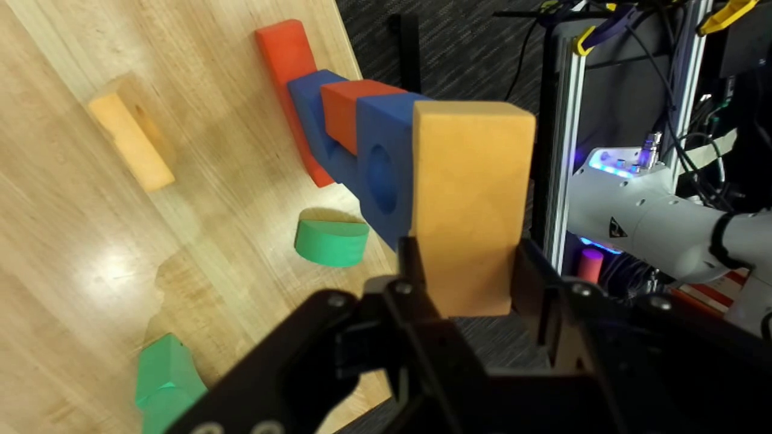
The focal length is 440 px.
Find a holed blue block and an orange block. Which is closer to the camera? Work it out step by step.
Holed blue block: at (384, 110), depth ≈ 22.3 cm
Orange block: at (341, 92), depth ≈ 28.6 cm
Depths: 22.3 < 28.6
Closer to the camera: holed blue block
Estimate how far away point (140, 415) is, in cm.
50.4
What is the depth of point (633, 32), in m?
0.697
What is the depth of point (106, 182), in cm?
40.2
